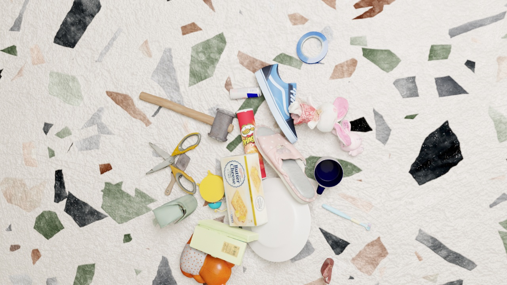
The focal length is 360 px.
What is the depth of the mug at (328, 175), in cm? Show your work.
Opposite edges: (321, 157), (321, 194)
Real size across the view ≈ 10.6 cm
Size in pixels = 194 − 157 = 37 px
Distance = focal length × real size / size in pixels = 360 × 10.6 / 37 = 103.1 cm
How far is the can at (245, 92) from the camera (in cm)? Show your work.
Opposite edges: (229, 94), (261, 91)
Real size across the view ≈ 9.7 cm
Size in pixels = √((261 − 229)² + (94 − 91)²) = 32 px
Distance = focal length × real size / size in pixels = 360 × 9.7 / 32 = 109.1 cm
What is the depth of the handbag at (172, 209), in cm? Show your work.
Opposite edges: (155, 220), (197, 202)
Real size across the view ≈ 13.9 cm
Size in pixels = √((197 − 155)² + (220 − 202)²) = 46 px
Distance = focal length × real size / size in pixels = 360 × 13.9 / 46 = 108.8 cm
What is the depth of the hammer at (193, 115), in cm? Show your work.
Opposite edges: (140, 92), (232, 131)
Real size across the view ≈ 31.2 cm
Size in pixels = √((232 − 140)² + (131 − 92)²) = 100 px
Distance = focal length × real size / size in pixels = 360 × 31.2 / 100 = 112.3 cm
